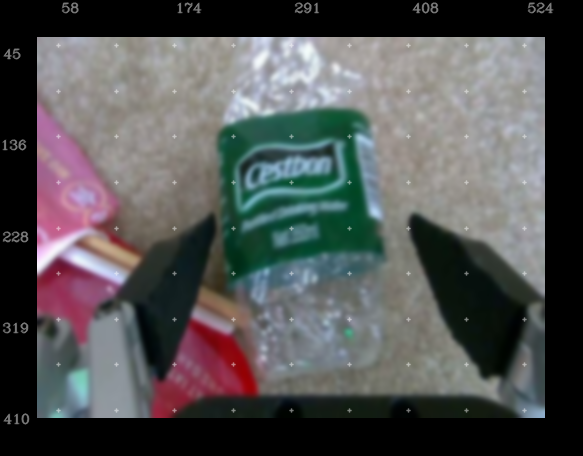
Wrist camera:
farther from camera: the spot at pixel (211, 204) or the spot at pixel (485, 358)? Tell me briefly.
The spot at pixel (211, 204) is deeper.
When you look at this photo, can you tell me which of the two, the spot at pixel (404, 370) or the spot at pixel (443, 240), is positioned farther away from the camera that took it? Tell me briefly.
It would be the spot at pixel (404, 370).
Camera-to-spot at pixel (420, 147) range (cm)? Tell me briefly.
Maybe 14.2 centimeters.
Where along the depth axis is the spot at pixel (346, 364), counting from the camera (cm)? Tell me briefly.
I'd say 12.3 centimeters.
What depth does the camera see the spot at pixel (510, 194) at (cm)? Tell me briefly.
Roughly 13.7 centimeters from the viewpoint.
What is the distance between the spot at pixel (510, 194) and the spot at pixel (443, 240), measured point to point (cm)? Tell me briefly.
6.8 centimeters
